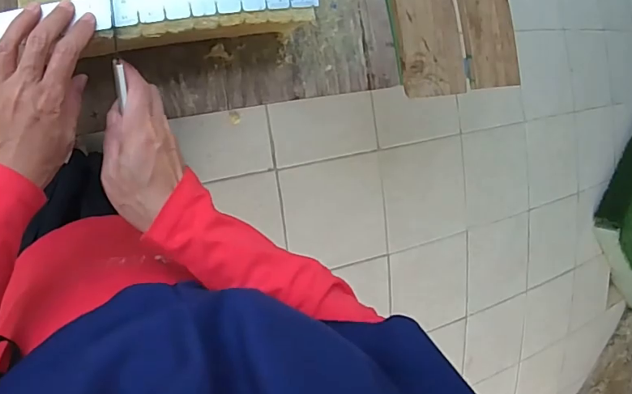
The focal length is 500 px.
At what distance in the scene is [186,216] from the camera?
0.355 m

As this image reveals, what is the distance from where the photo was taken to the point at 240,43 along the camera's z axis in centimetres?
43.6

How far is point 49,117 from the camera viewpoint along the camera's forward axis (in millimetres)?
293

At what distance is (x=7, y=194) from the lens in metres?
0.280

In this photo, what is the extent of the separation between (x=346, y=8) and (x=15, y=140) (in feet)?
1.100

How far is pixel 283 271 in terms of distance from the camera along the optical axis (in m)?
0.366

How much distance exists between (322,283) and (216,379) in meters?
0.146

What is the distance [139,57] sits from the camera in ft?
1.320

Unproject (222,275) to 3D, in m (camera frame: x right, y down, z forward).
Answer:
(-0.067, 0.057, 0.352)

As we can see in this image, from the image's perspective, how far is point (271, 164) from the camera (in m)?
1.246

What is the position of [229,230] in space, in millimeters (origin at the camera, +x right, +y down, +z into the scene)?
(-63, 25, 362)

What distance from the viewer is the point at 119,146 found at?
1.119ft

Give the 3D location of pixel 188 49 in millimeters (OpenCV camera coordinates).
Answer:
(-110, -133, 420)

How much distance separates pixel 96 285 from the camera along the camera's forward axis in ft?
1.198
